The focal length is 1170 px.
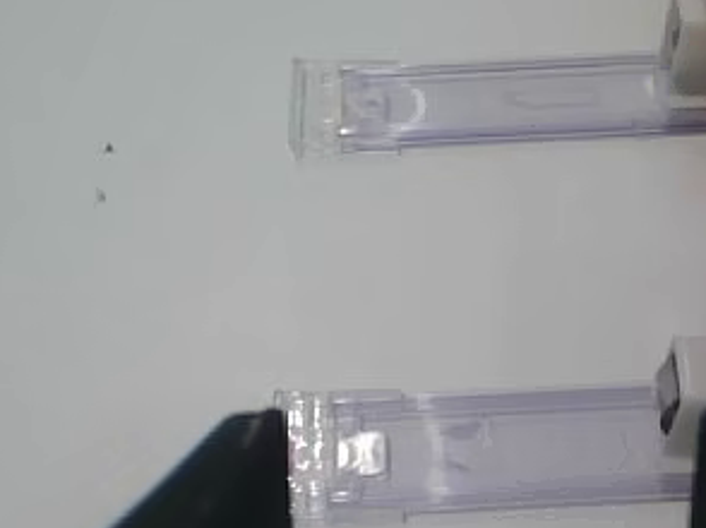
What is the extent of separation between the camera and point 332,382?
0.358 meters

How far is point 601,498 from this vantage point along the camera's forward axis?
0.324 m

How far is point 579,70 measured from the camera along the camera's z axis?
40.5 centimetres

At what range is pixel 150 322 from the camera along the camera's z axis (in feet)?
1.247

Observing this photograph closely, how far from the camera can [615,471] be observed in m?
0.327

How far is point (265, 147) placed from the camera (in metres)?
0.409

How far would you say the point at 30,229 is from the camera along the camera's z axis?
1.334ft

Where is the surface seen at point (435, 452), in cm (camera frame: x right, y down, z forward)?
(2.4, 5.4, 34.0)

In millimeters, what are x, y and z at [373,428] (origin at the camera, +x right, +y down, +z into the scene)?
(6, 48, 348)

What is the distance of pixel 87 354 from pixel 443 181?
124 mm

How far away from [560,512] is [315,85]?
7.02 inches

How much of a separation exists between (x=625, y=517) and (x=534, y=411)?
0.040 metres

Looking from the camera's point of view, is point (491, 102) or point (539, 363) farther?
point (491, 102)

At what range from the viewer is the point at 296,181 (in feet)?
1.310

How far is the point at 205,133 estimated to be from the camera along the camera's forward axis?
0.417m

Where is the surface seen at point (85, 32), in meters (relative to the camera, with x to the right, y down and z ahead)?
(-0.100, -0.087, 0.451)

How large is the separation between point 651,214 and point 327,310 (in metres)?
0.108

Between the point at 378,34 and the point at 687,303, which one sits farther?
the point at 378,34

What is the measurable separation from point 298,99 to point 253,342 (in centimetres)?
9.6

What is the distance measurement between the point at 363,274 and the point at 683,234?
0.335 feet
